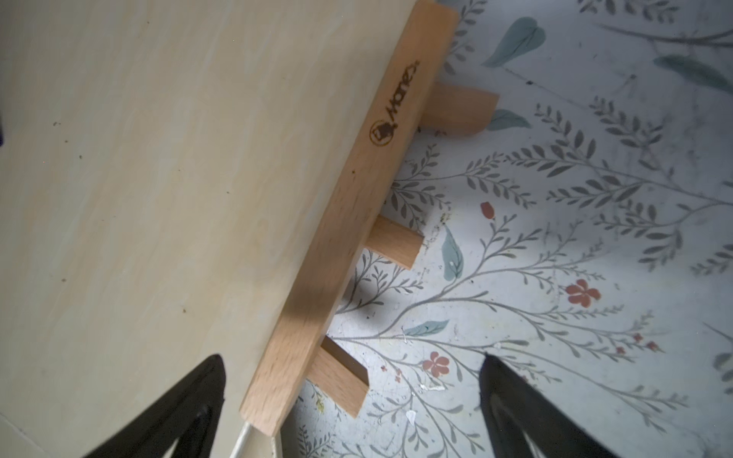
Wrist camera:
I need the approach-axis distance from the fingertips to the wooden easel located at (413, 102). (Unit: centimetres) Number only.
5.1
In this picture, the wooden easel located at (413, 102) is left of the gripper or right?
right
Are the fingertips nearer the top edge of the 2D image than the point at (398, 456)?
yes
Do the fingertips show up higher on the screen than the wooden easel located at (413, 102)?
no
